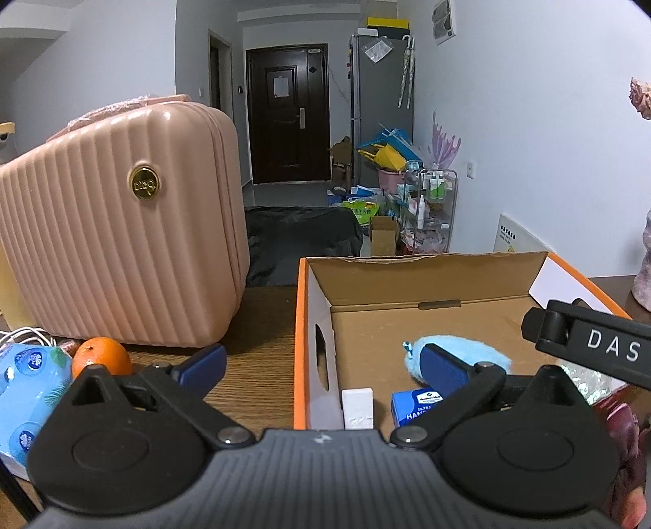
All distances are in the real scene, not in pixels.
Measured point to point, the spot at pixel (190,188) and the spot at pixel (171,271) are 7.3 centimeters apart.
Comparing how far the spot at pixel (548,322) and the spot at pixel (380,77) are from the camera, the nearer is the spot at pixel (548,322).
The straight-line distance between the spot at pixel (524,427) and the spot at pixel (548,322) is 6.5 centimeters.
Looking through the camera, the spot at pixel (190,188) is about 20.9 centimeters away.
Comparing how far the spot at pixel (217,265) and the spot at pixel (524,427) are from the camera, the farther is the spot at pixel (217,265).
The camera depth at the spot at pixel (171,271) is 23.4 centimeters.
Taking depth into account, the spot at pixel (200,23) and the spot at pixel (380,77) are 186.6 centimeters apart.
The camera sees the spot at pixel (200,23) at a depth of 204.9 centimeters.
